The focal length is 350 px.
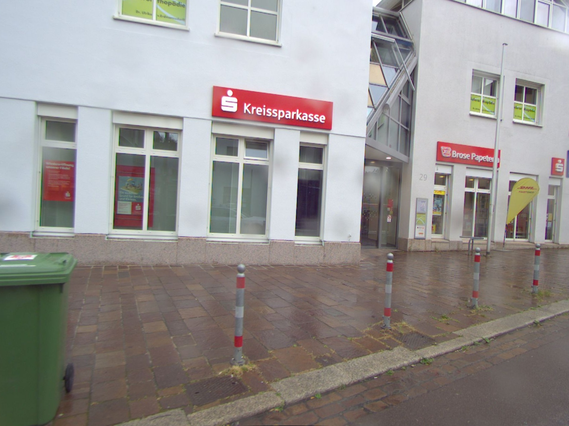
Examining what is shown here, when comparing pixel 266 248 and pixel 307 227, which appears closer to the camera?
pixel 266 248

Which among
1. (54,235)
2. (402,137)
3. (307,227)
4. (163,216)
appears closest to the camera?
(54,235)

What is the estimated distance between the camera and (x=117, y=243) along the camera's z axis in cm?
761

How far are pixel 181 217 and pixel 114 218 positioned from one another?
158 cm

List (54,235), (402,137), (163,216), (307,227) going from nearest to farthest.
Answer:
(54,235) → (163,216) → (307,227) → (402,137)

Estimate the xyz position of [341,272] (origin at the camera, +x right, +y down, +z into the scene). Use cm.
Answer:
(144, 144, 877)

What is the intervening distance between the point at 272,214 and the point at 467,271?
4445 mm

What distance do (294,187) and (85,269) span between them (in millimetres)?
4935

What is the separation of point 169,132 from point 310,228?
13.5 feet

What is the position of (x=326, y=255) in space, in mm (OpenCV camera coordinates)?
(1074, 1015, 8765)

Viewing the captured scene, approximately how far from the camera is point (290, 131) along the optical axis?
848cm

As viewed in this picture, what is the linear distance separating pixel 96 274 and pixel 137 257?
0.92 meters

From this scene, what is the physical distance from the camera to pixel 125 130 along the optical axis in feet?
26.5

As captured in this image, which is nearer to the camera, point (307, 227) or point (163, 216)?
point (163, 216)

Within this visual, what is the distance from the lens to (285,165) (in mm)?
8434

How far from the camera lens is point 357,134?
888 cm

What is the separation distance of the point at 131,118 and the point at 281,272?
4.77 metres

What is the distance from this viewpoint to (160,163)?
8.33 m

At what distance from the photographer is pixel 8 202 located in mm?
7156

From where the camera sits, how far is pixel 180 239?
312 inches

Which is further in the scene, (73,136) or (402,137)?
(402,137)

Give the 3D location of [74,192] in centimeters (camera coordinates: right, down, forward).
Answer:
(-442, -41, 744)

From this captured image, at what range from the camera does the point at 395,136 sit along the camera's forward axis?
37.6 ft
